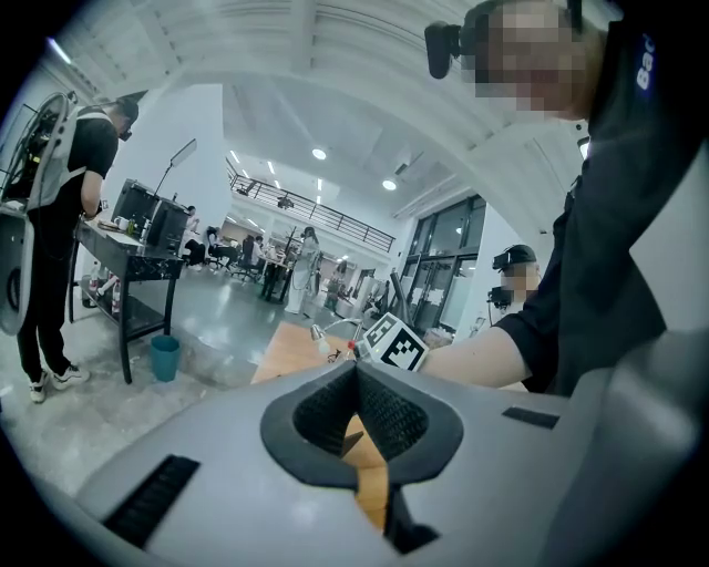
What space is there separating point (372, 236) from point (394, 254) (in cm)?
103.0

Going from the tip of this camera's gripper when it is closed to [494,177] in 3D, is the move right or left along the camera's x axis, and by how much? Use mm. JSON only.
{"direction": "right", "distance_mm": 1596}

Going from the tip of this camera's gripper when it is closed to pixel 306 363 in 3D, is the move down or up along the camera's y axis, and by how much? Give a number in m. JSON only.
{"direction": "down", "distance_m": 0.288}

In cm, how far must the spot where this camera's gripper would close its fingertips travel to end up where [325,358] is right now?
73.1

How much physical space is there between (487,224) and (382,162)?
3.561m

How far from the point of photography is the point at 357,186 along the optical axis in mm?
5375

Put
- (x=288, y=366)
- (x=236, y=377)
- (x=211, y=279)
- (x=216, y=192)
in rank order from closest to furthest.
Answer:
(x=288, y=366) < (x=236, y=377) < (x=211, y=279) < (x=216, y=192)

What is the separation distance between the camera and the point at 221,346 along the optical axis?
1241 millimetres

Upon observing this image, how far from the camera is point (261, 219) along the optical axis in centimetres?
522.8

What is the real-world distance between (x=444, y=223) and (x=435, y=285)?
2061 millimetres

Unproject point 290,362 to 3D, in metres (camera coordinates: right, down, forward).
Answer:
(-0.253, 0.321, 0.598)

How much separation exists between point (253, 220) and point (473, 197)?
23.062ft

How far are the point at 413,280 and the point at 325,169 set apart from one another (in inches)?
188.28

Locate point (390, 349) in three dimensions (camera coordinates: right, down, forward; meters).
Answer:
(0.045, 0.087, 0.203)

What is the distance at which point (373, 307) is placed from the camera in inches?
212.85

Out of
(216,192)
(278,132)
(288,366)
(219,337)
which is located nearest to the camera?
(288,366)

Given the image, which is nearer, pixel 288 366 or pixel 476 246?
pixel 288 366

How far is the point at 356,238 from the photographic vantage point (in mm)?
5759

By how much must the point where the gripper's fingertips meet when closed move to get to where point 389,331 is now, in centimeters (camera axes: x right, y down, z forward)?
(3.9, 1.6, 11.2)

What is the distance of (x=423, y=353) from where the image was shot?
21.5 cm

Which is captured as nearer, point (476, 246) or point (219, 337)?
point (219, 337)

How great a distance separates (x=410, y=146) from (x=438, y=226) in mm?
2610

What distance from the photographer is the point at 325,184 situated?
5.489 meters

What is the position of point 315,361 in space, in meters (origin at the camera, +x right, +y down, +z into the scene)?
(-0.175, 0.351, 0.680)

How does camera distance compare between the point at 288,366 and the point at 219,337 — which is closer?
the point at 288,366

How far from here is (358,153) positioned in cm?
441.1

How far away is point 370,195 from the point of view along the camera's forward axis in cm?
552.5
